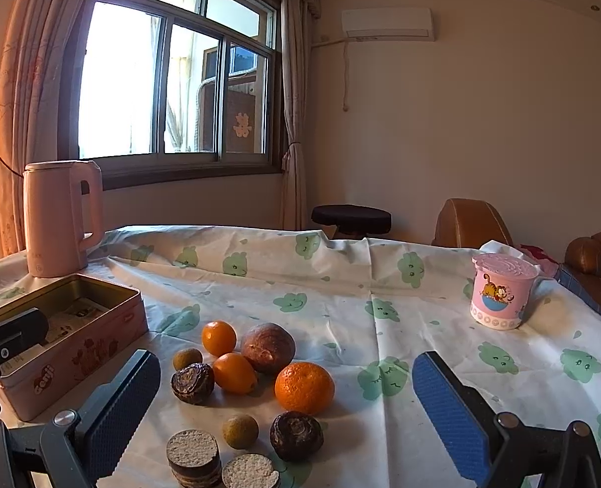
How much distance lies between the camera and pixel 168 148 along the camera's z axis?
62.46 inches

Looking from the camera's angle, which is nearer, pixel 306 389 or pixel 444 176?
pixel 306 389

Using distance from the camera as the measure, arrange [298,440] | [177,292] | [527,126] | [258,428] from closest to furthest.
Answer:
[298,440] → [258,428] → [177,292] → [527,126]

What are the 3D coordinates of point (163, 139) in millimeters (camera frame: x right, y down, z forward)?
(-738, -585, 1485)

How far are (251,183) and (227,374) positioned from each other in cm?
204.8

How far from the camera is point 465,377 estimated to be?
0.830ft

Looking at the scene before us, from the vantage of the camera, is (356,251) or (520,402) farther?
(356,251)

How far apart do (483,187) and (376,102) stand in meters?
1.126

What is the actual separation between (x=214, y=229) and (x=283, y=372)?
1.239 ft

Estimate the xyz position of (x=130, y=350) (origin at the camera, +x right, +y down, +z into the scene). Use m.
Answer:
(-0.179, 0.111, 0.272)

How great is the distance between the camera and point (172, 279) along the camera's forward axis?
17.84 inches

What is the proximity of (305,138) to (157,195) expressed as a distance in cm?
149.2

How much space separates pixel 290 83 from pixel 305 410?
2.461 m

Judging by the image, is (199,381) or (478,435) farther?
(199,381)

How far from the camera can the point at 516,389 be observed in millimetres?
226

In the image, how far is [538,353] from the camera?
0.899 ft

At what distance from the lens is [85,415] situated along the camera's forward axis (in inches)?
2.30

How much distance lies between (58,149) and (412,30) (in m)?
2.563

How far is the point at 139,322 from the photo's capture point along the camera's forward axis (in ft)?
0.987

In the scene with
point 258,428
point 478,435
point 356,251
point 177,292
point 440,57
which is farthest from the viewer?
point 440,57

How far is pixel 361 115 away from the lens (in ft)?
7.992

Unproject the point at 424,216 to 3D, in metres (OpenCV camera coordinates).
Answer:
(1.031, -0.239, 2.396)

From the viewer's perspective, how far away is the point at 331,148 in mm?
2624
